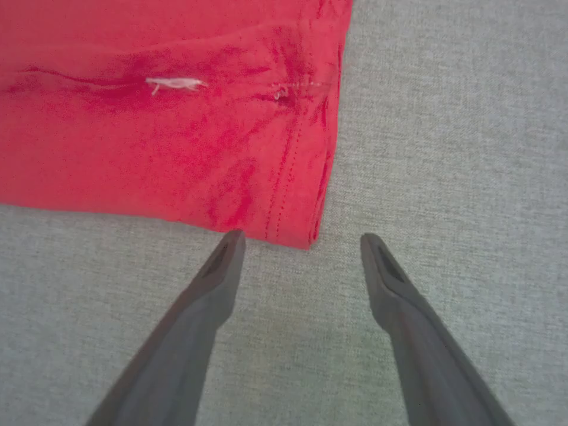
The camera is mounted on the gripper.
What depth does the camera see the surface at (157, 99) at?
Looks like 0.138 m.
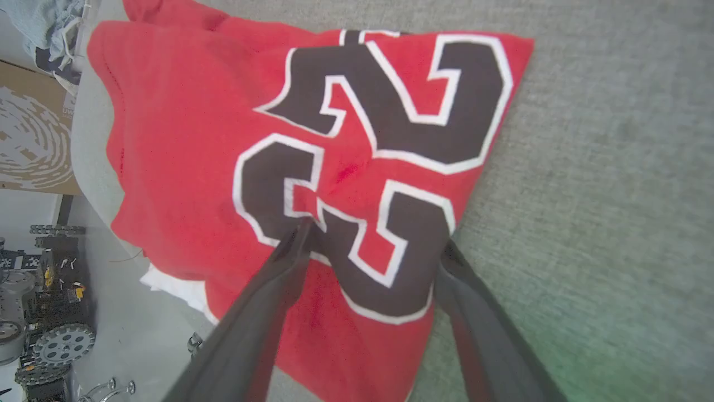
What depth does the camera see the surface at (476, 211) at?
Looks like 0.079 m.
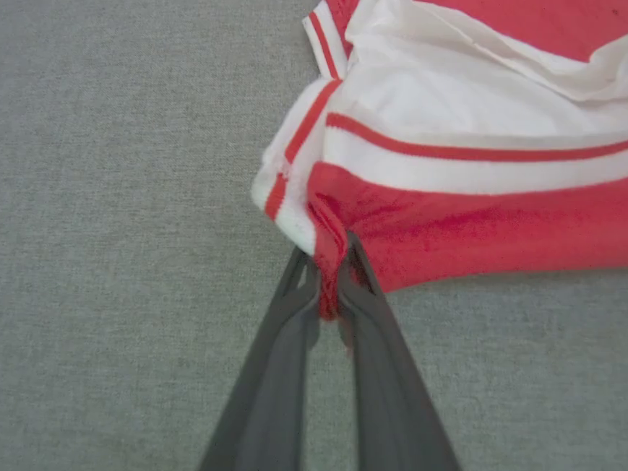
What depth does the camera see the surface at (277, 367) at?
Looks like 0.066 m.
